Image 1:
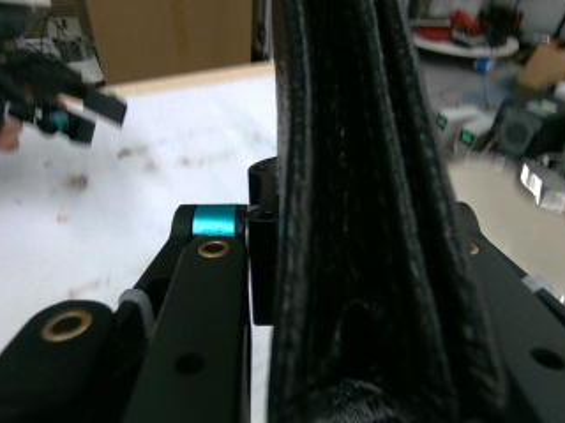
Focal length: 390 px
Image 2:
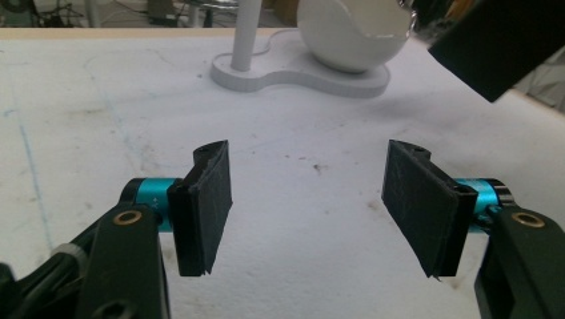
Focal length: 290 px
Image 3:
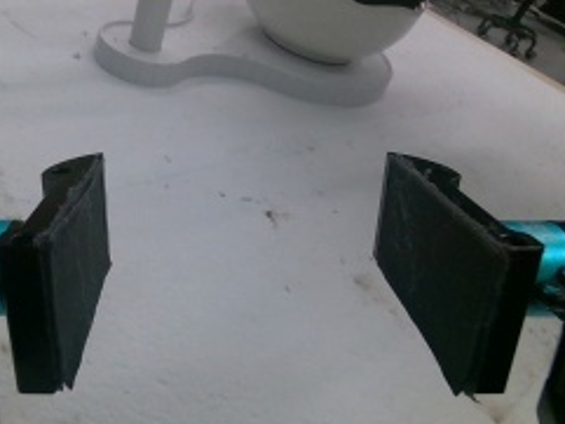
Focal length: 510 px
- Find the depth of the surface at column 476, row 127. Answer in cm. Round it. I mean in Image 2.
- Close to 37 cm.
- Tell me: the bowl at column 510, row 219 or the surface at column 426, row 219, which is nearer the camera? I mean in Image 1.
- the surface at column 426, row 219
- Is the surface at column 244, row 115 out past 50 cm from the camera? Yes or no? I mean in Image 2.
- No.
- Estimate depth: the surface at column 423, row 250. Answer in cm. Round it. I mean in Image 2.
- Roughly 8 cm.
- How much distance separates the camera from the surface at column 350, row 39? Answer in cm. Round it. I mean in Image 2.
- It's about 31 cm away.
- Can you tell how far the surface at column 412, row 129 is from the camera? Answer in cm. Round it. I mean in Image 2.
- The camera is 32 cm from the surface at column 412, row 129.
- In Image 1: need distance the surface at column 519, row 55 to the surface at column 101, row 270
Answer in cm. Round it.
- About 311 cm, straight-line.
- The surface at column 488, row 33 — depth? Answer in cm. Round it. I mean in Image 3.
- Somewhere near 348 cm.
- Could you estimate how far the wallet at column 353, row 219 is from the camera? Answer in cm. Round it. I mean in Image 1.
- Depth: 7 cm.
